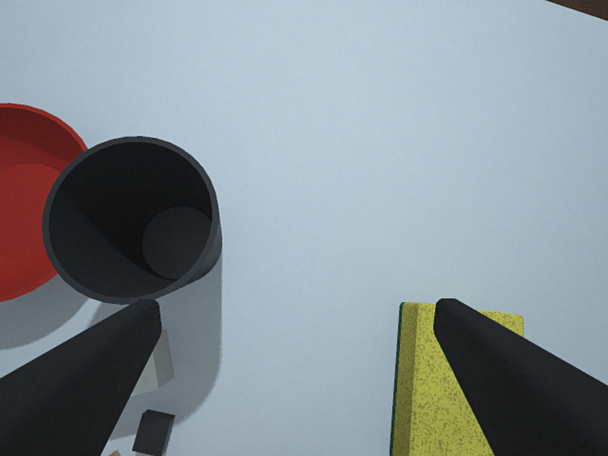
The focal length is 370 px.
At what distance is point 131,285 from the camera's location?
0.199 m

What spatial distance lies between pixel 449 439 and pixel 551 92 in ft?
0.872

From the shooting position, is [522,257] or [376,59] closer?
[522,257]

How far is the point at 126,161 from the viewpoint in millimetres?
195

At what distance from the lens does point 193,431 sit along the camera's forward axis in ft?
0.775

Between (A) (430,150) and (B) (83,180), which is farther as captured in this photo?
(A) (430,150)

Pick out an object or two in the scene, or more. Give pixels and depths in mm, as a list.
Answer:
- block (153, 432): 226 mm
- cup (132, 220): 237 mm
- bowl (27, 190): 255 mm
- sponge (433, 390): 211 mm

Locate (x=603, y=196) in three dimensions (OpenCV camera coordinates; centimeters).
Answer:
(22.5, -2.4, 28.0)

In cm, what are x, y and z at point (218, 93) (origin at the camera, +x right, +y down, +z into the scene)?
(-6.4, -10.1, 27.9)

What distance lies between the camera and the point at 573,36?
305 mm

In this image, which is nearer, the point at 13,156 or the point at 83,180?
the point at 83,180

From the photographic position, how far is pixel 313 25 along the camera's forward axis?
294mm

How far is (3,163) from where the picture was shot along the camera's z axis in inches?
10.04

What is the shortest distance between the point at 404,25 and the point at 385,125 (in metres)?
0.089

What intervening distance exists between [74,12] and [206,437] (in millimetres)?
322

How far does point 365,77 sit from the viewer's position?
28.8 centimetres

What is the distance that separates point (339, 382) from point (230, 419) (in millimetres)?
74

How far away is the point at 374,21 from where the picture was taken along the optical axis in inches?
11.72
